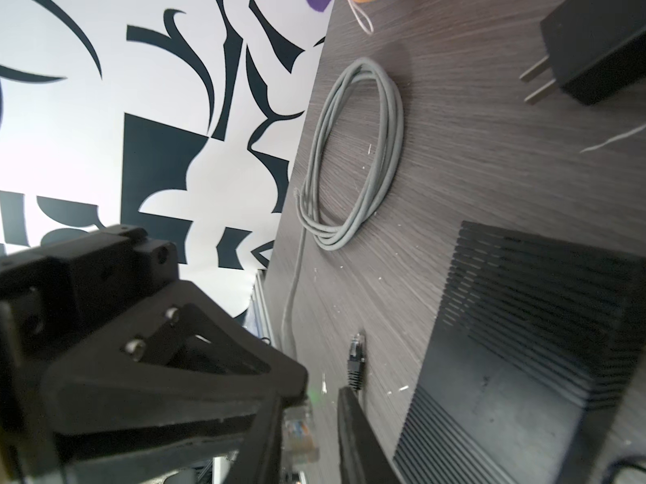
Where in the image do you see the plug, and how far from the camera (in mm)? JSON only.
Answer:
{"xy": [299, 432], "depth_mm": 92}

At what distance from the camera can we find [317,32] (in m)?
0.498

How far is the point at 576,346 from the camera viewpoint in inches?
3.83

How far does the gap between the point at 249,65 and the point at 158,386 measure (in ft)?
1.743

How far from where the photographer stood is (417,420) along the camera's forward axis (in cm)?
15.2

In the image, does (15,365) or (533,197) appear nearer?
(15,365)

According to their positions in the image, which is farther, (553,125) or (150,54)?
(150,54)

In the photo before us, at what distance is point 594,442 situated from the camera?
101 mm

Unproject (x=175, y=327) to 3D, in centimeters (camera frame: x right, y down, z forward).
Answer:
(-6.4, 3.5, 11.5)

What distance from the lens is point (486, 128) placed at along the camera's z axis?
0.552 feet

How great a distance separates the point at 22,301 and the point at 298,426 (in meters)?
0.097

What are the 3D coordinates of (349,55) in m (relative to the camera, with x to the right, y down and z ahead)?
(0.034, -0.226, 0.354)

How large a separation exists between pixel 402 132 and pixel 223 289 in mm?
563

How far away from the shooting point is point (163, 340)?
0.107m

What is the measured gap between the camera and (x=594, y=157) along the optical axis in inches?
4.77

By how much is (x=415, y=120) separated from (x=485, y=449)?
8.17 inches

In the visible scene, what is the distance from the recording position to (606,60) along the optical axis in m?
0.104

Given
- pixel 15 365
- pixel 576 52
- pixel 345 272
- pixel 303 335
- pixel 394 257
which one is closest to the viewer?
pixel 15 365
